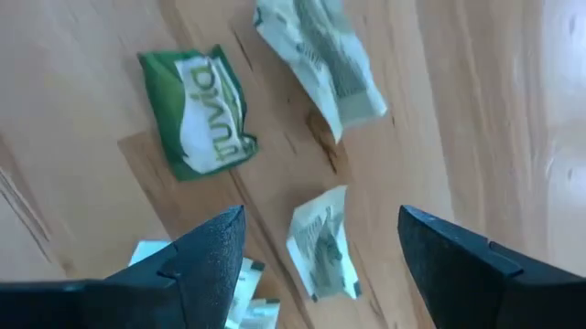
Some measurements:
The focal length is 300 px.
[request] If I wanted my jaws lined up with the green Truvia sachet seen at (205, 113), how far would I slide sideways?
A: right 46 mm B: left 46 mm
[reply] B: left 46 mm
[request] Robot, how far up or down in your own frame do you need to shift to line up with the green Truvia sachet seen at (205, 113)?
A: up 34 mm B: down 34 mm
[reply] A: up 34 mm
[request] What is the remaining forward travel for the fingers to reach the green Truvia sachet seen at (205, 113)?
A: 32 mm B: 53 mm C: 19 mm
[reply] C: 19 mm
